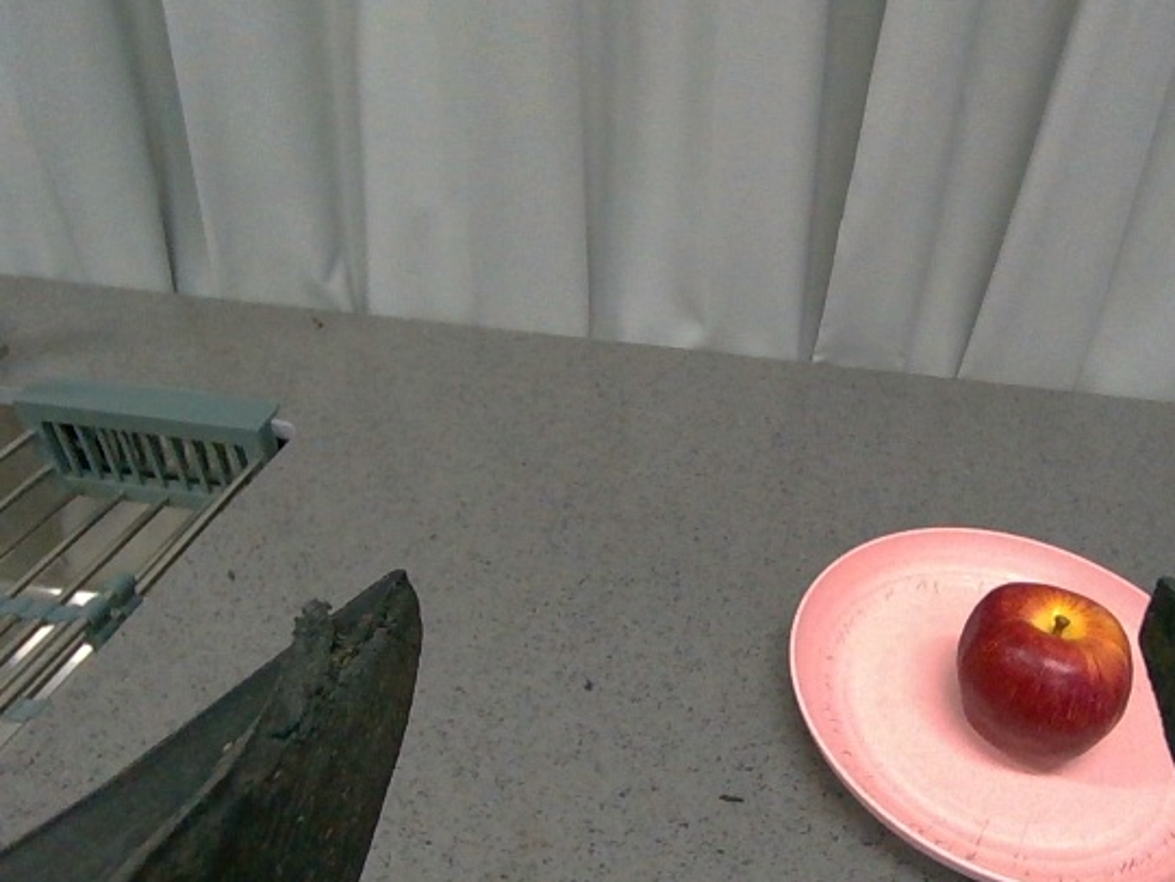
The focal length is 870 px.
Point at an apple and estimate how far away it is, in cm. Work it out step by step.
Pixel: (1045, 661)
Edge pixels: (1003, 749), (1080, 596)
Size in the image = √((1080 - 1003)² + (749 - 596)²) = 171 px
True size ≈ 8.1 cm
Distance from the camera = focal length · true size / size in the image = 870 · 8.1 / 171 = 41.2 cm
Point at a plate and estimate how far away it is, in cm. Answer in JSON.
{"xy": [1093, 833], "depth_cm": 39.0}
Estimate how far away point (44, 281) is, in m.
0.805
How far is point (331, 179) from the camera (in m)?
0.747
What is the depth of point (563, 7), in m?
0.631
